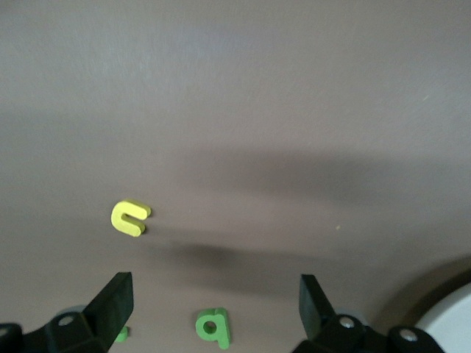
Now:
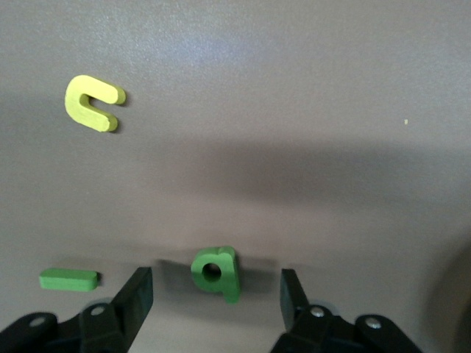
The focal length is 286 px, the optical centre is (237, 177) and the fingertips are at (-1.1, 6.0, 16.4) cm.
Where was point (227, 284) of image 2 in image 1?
[221, 336]
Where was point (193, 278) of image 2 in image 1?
[197, 331]
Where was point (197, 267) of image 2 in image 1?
[199, 324]
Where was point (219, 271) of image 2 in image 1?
[215, 326]
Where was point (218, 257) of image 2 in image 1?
[214, 317]
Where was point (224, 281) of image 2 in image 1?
[219, 333]
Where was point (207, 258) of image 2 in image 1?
[206, 318]
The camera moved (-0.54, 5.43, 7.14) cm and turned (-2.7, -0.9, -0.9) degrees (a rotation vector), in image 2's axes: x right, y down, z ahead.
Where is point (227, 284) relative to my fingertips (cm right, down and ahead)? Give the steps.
Same point in image 1: (221, 336)
Lens distortion: small
Without the rotation = (221, 336) rotated by (2.7, 0.9, 0.9) degrees = (224, 318)
Shift in y = 318 - 284 = 34 px
Pixels from centre = 318 - 177 = 141 px
Depth = (focal length * move down - pixels from centre * move ahead) / shift = (286 * 5.43 - 141 * 7.14) / 34 = (1552.98 - 1006.74) / 34 = 546.24 / 34 = 16.1 cm
Right of the camera = (x - centre x) * depth / focal length = (227 - 237) * 16.1 / 286 = -0.6 cm
Down from the camera = (y - centre y) * depth / focal length = (284 - 177) * 16.1 / 286 = 6.0 cm
Offset = (right, down, depth) - fingertips = (-0.6, 6.0, 16.1) - (-1.1, 6.0, 16.4) = (0.5, 0.0, -0.3) cm
Between the fingers? yes
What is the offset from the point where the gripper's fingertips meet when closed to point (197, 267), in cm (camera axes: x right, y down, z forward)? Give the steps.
Same point in image 1: (199, 324)
Lens distortion: small
Without the rotation = (199, 324) rotated by (2.7, 0.9, 0.9) degrees = (202, 307)
Shift in y = 307 - 267 = 40 px
Pixels from centre = 307 - 177 = 130 px
Depth = (focal length * move down - pixels from centre * move ahead) / shift = (286 * 5.43 - 130 * 7.14) / 40 = (1552.98 - 928.2) / 40 = 624.78 / 40 = 15.6 cm
Right of the camera = (x - centre x) * depth / focal length = (197 - 237) * 15.6 / 286 = -2.2 cm
Down from the camera = (y - centre y) * depth / focal length = (267 - 177) * 15.6 / 286 = 4.9 cm
Offset = (right, down, depth) - fingertips = (-2.2, 4.9, 15.6) - (-1.1, 6.0, 16.4) = (-1.1, -1.1, -0.8) cm
Between the fingers? maybe
